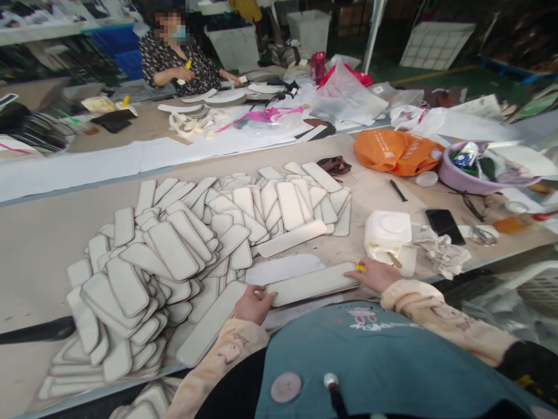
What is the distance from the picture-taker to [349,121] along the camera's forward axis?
0.956 m

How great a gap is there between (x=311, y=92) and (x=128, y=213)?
50.69 inches

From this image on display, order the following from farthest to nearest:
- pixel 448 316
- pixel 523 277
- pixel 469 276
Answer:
1. pixel 469 276
2. pixel 523 277
3. pixel 448 316

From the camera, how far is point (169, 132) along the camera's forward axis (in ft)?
3.743

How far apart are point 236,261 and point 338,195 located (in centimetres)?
46.4

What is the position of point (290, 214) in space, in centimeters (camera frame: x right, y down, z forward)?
(4.3, 2.5, 60.7)

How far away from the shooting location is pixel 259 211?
0.621 metres

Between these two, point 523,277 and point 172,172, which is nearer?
point 523,277

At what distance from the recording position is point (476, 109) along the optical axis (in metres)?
0.965

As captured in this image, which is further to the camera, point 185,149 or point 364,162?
point 185,149

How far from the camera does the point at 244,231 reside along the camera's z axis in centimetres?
59.3

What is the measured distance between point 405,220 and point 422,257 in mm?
193

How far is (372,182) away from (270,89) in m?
1.189

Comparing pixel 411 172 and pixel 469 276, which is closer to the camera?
pixel 411 172

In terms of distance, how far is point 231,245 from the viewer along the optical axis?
0.581m

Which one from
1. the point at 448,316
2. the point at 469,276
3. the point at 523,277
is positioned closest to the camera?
the point at 448,316

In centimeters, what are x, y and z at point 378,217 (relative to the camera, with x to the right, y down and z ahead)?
(28.9, 3.0, 48.9)

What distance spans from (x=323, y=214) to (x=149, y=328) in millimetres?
608

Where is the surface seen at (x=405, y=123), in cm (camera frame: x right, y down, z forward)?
(61.8, -55.7, 82.9)

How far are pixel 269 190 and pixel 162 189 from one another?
50.2cm

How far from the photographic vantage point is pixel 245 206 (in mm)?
632

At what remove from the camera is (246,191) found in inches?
25.98

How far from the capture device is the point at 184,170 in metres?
0.923
